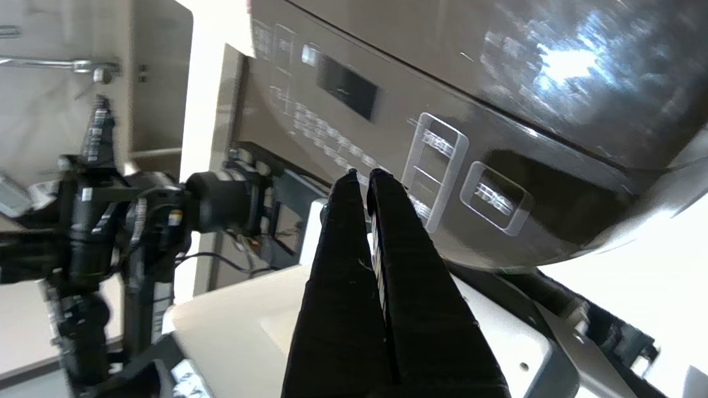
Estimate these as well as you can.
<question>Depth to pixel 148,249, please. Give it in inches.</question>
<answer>21.6 inches from the camera.</answer>
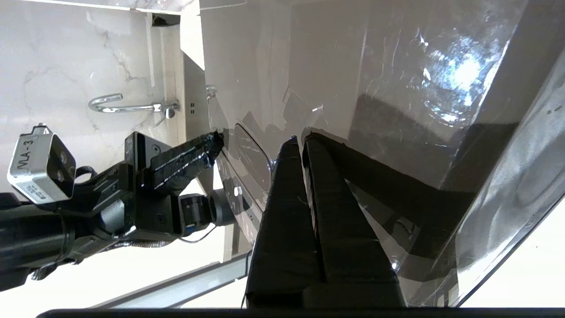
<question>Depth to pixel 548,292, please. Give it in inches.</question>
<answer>8.4 inches from the camera.</answer>
